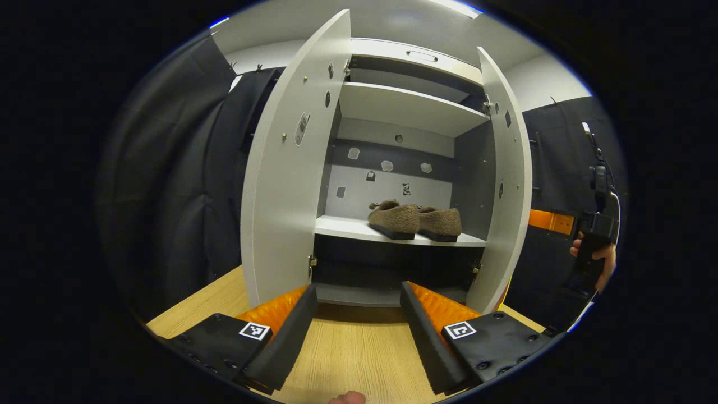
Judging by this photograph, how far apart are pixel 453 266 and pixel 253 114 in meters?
1.241

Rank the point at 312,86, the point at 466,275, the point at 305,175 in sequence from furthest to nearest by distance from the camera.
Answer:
the point at 466,275 > the point at 305,175 > the point at 312,86

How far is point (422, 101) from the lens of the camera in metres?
0.428

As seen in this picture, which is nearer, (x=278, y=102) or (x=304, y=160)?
(x=278, y=102)

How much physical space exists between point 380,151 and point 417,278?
56.5 cm

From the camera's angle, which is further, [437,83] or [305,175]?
[437,83]

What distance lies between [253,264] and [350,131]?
64.5cm

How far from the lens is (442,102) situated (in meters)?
0.404

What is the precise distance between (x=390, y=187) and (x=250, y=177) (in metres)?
0.598

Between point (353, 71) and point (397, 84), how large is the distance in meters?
0.181

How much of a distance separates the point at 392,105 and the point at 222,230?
1.006 metres

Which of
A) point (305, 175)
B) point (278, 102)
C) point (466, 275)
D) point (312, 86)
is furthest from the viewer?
point (466, 275)

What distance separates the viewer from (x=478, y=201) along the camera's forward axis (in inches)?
18.88

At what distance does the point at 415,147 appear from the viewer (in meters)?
0.665

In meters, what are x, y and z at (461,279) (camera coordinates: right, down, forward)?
(0.345, 0.282, 0.480)

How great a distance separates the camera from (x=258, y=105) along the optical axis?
72.9cm

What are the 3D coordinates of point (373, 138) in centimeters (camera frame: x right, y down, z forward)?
(5.7, -29.4, 65.8)

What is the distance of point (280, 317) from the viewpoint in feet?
0.276

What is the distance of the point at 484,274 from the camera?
376mm

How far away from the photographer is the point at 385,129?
0.648m

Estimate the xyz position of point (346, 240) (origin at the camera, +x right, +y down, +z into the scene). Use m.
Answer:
(-0.044, 0.154, 0.660)

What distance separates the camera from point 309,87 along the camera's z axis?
192 mm

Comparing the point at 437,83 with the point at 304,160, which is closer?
the point at 304,160
